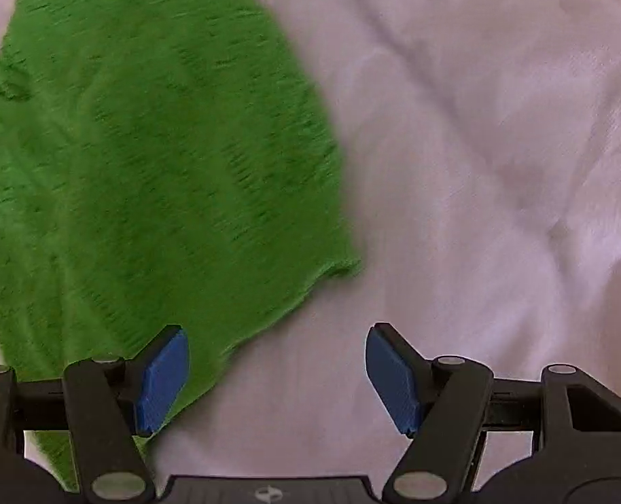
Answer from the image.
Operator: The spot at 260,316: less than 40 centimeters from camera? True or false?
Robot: True.
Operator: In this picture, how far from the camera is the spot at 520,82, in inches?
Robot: 8.4
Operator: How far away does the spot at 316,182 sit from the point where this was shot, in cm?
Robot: 26.7
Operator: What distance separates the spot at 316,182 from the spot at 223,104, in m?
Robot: 0.080
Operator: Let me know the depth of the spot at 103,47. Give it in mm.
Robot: 367
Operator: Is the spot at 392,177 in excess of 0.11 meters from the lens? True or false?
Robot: True.
